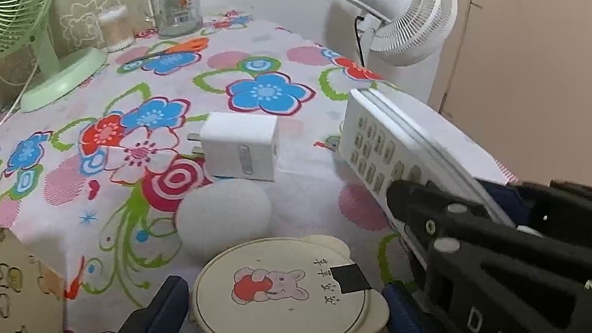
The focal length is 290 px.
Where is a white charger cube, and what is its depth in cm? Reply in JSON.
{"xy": [238, 144], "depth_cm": 17.0}
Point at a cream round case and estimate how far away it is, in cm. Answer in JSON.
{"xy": [270, 307], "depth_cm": 10.7}
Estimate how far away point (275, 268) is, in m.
0.127
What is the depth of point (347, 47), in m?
0.775
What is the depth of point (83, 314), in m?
0.135
